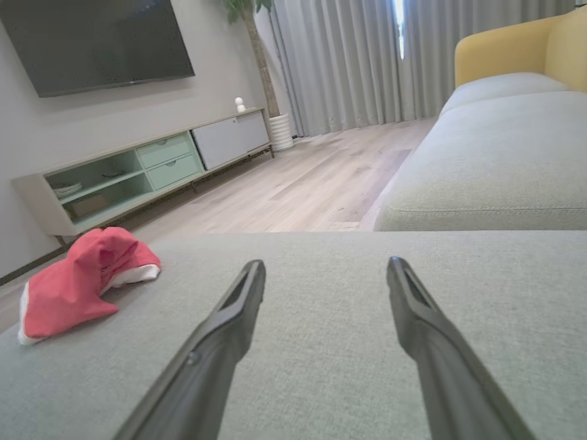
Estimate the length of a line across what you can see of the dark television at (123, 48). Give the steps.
True size ≈ 114.0 cm
Edge pixels: (15, 48), (185, 48)
Size in the image = 185 - 15 = 170 px
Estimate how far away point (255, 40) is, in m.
2.949
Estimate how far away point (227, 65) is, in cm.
290.1
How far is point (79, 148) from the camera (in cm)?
187.3
